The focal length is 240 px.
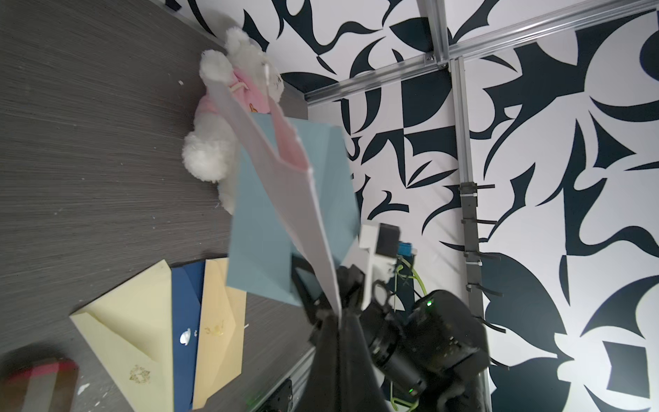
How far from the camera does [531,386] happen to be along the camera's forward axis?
54.5 centimetres

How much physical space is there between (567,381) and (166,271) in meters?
0.835

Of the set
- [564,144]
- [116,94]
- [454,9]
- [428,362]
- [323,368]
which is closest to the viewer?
[323,368]

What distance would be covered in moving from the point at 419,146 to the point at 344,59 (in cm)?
30.1

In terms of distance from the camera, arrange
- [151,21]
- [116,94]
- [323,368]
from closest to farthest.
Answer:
[323,368]
[116,94]
[151,21]

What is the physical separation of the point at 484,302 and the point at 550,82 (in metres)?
0.510

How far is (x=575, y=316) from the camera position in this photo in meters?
0.504

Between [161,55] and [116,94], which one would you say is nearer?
[116,94]

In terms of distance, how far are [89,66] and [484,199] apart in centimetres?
76.9

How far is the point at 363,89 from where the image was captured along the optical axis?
712 mm

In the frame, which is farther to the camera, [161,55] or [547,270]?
[547,270]

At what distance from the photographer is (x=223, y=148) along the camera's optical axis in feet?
1.075

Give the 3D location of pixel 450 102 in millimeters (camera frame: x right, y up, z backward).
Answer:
(325, 261, -610)

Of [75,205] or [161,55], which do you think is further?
[161,55]

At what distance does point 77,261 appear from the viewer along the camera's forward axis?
0.976 feet

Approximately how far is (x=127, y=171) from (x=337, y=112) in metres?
0.585

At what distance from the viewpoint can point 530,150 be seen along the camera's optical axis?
1.745 feet

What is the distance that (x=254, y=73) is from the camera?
0.422 m

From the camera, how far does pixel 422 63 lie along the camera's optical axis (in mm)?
614

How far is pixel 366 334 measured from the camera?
0.263 m

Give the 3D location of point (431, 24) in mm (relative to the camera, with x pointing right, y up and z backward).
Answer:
(211, 353, -466)

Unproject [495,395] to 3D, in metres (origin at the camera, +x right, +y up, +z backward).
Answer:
(0.408, -0.435, -0.581)

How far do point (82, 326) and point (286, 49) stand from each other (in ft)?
1.925
